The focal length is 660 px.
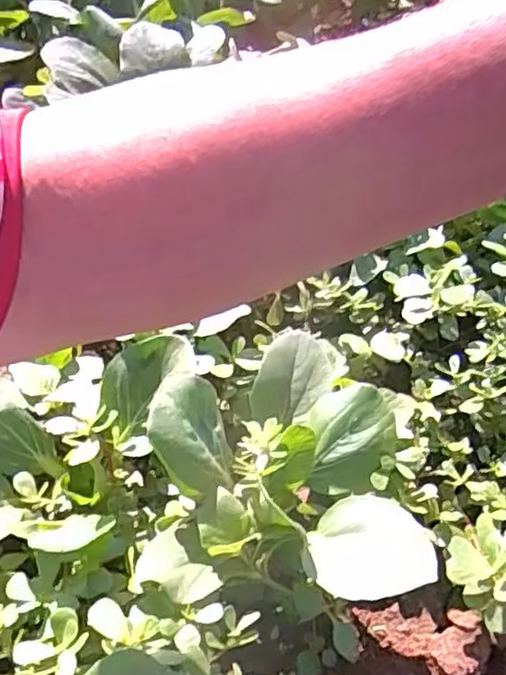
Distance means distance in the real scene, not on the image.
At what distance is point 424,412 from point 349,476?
8.0 cm

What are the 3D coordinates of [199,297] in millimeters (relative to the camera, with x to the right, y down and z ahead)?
(-19, -14, 232)

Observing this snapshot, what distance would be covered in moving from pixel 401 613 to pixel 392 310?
218mm

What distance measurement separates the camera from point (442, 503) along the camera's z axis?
452mm

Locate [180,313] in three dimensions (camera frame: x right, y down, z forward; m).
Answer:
(-0.026, -0.008, 0.239)

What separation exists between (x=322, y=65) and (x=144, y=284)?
0.089 m

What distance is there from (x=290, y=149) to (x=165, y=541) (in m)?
0.268

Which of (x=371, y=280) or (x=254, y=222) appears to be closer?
(x=254, y=222)

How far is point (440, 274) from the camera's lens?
0.468 m

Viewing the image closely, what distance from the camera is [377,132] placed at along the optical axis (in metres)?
0.183

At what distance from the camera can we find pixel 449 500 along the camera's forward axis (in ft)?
1.491

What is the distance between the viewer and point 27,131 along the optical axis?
8.25 inches

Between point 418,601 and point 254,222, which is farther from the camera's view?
point 418,601

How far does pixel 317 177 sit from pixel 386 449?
26.4 centimetres

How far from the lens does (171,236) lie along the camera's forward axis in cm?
20.9

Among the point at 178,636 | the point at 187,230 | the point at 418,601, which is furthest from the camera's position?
the point at 418,601

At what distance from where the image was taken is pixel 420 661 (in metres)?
0.430

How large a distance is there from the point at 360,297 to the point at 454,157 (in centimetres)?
31.2

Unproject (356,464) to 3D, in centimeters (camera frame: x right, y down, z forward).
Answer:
(6.6, 8.1, 41.9)

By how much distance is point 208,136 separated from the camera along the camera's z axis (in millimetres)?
191

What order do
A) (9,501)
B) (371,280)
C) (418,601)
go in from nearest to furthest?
(9,501), (418,601), (371,280)

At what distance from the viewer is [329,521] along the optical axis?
1.336 ft

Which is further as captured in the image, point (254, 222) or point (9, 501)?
point (9, 501)
